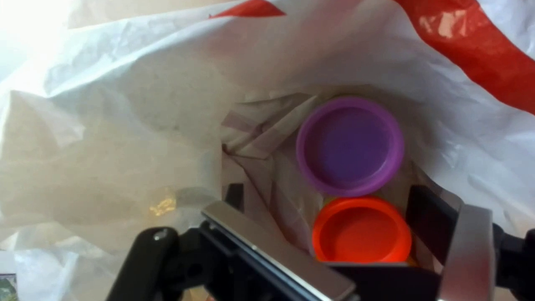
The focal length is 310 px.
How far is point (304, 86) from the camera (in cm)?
16.7
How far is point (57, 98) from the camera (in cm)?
10.9
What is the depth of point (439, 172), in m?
0.159
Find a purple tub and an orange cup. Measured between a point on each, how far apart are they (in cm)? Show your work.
Purple tub: pixel (350, 137), depth ≈ 14.6 cm
Orange cup: pixel (361, 231), depth ≈ 16.6 cm
Gap across the image ≈ 5.1 cm
Depth gap = 16.6 - 14.6 = 2.0 cm
Total distance = √(gap across the image² + depth gap²) = √(5.1² + 2.0²) = 5.5 cm
